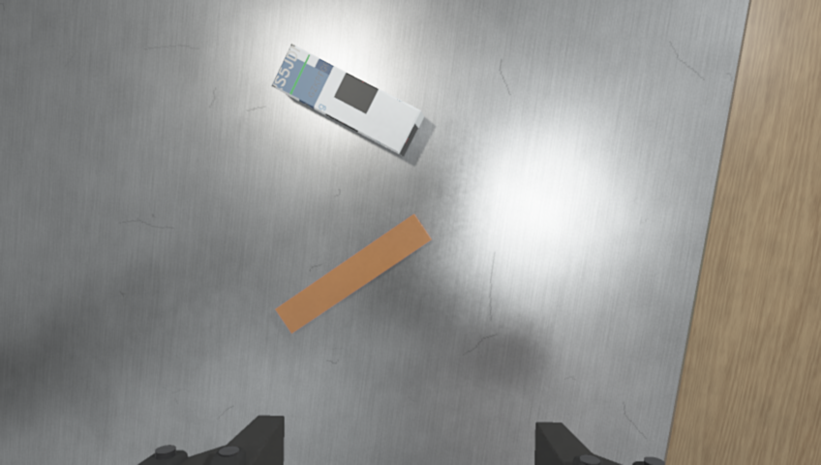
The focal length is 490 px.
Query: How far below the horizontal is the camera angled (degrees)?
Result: 82
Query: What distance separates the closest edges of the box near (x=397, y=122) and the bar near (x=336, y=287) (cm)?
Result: 2.8
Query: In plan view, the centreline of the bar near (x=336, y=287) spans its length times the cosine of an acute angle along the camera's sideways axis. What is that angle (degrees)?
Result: 34
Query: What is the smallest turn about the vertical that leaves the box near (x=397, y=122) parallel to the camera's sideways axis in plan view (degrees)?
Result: 28
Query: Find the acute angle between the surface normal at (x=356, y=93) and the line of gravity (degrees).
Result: 0
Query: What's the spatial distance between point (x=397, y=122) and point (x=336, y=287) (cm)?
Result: 8.4
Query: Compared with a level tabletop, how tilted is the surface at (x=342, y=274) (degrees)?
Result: 0
